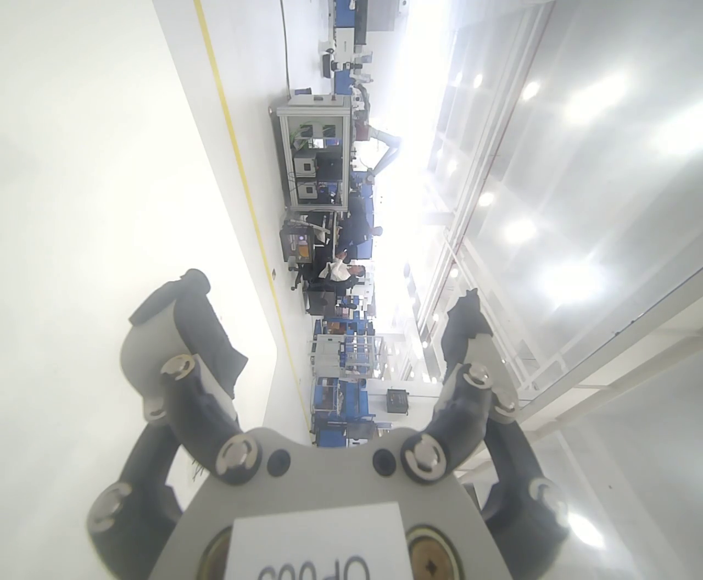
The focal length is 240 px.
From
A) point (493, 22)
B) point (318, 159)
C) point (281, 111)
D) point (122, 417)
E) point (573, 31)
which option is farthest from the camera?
point (493, 22)

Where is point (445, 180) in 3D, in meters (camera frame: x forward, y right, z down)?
(7.211, 3.149, -3.171)

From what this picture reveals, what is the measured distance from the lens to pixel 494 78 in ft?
18.324

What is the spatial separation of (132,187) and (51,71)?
4.37 inches

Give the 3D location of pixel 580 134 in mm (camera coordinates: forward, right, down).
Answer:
(4062, 4014, -2551)

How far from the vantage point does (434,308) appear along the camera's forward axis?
807.0cm

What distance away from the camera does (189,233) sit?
0.420 m

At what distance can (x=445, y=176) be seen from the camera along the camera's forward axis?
7.174 m

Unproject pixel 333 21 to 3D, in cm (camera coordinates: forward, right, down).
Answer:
(598.8, -11.0, -652.2)

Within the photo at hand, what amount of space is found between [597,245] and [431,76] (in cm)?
573.7

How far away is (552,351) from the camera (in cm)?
459.5

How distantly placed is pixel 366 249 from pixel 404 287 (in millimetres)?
3842

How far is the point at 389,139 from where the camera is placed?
3357 millimetres

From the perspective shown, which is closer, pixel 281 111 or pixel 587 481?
pixel 281 111

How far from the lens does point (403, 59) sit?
244.08 inches

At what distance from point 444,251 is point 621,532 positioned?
20.051 ft

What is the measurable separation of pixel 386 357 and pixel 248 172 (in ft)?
23.025

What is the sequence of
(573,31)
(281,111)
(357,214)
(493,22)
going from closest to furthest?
(281,111) < (357,214) < (573,31) < (493,22)

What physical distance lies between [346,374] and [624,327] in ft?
16.815

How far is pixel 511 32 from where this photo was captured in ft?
16.860

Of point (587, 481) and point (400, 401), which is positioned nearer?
point (587, 481)

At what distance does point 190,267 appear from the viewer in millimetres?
426
